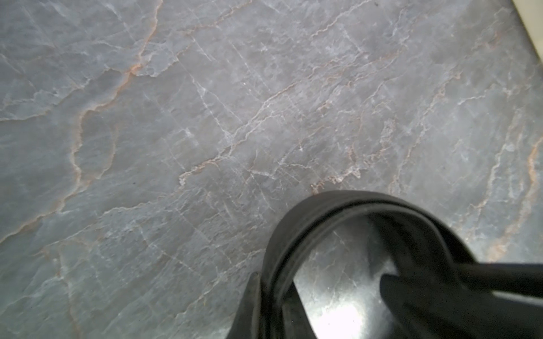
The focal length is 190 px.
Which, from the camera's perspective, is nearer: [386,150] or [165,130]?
[165,130]

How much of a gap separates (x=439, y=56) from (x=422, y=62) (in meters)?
0.019

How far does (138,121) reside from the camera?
109 millimetres

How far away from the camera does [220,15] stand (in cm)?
12.7

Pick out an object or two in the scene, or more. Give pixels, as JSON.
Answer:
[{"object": "loose belt", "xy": [338, 202]}]

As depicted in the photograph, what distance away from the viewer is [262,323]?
7.6 centimetres

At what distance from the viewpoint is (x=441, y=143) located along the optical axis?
0.474 ft

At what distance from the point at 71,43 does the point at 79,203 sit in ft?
0.284

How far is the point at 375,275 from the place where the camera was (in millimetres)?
120

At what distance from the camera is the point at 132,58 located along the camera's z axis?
113 millimetres

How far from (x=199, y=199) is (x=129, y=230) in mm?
38

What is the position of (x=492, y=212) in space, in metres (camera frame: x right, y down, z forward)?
(0.169, 0.029, 0.144)

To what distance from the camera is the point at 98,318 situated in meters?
0.093

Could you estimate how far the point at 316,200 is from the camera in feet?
0.367

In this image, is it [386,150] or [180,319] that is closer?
[180,319]

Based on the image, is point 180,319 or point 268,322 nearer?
point 268,322

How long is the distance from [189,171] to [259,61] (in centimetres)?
8.2

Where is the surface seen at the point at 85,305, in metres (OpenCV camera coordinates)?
(-0.090, 0.061, 0.093)
